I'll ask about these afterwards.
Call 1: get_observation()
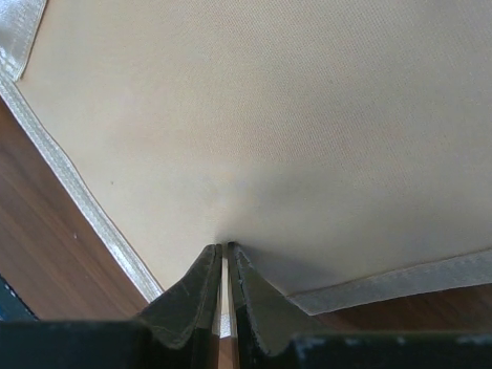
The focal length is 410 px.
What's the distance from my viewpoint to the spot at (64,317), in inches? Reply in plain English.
Somewhere near 11.3 in.
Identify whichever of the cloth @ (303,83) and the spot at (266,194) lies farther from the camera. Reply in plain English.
Farther: the spot at (266,194)
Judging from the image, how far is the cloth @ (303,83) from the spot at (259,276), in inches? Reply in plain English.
About 2.0 in.
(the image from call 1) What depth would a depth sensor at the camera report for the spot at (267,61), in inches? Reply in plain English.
Its depth is about 4.3 in.
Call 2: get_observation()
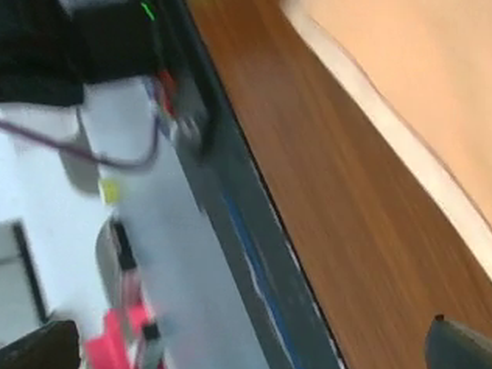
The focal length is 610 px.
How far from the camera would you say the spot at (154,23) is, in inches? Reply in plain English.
Its depth is about 18.0 in.
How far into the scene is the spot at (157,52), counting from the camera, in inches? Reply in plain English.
Estimated at 18.1 in.
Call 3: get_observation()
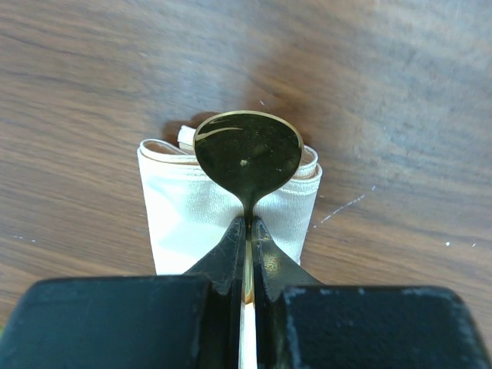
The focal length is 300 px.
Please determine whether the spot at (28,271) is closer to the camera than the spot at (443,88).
No.
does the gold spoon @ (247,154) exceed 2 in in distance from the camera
Yes.
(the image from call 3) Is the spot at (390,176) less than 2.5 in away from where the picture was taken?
No.
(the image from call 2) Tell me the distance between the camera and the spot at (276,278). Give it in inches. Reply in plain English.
Roughly 15.4 in.
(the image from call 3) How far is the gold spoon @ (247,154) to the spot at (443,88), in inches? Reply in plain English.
3.1 in or so.
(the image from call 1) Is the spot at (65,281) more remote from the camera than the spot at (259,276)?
Yes.
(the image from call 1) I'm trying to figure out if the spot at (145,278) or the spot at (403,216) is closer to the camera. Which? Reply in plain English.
The closer one is the spot at (403,216).
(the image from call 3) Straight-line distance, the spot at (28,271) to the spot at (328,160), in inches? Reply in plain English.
About 10.0 in, straight-line.
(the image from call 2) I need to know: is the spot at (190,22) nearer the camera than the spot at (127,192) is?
Yes.
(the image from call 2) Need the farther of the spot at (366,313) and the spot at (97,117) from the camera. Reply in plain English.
It would be the spot at (97,117).
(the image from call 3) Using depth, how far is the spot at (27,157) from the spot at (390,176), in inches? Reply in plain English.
They're about 7.9 in apart.
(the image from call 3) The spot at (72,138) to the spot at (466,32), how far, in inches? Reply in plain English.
Straight line: 7.2 in.
